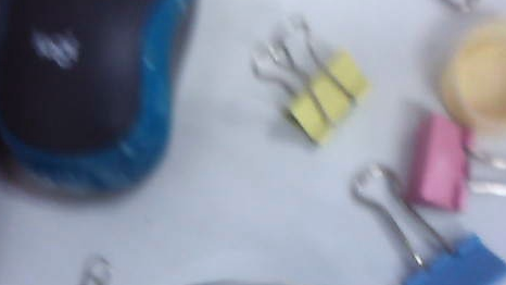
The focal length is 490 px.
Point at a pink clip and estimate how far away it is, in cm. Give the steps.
Pixel: (440, 163)
Opposite edges: (435, 205), (449, 119)
Size in the image = sqrt((449 - 435)**2 + (205 - 119)**2) = 87 px
Actual size ~ 2.6 cm
Distance from the camera = focal length * actual size / size in the image = 490 * 2.6 / 87 = 14.6 cm
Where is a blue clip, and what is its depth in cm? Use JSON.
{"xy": [446, 284], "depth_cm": 14.1}
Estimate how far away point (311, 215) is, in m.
0.155
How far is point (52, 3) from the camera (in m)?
0.136
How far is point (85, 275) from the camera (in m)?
0.159
